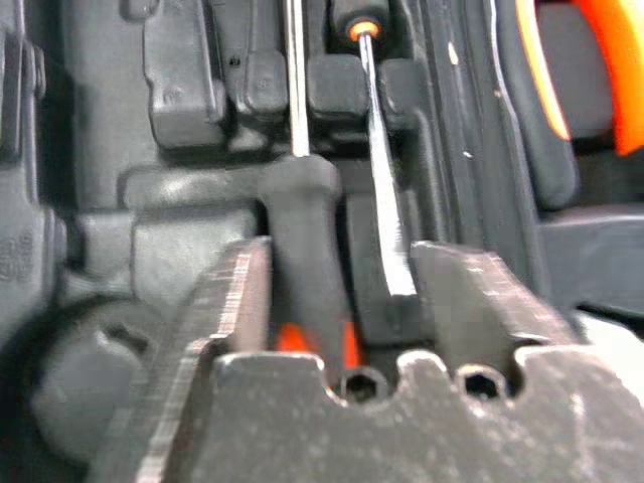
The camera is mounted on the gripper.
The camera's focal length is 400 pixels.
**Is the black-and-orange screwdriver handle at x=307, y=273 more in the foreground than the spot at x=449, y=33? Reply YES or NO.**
YES.

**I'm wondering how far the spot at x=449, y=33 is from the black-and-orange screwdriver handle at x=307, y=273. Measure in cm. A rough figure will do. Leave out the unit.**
9

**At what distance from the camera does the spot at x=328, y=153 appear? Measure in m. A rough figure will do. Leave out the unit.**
0.13

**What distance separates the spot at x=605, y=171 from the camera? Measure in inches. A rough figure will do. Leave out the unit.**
5

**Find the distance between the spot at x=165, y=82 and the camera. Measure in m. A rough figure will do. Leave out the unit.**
0.11

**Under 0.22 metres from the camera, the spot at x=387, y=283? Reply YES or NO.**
YES.

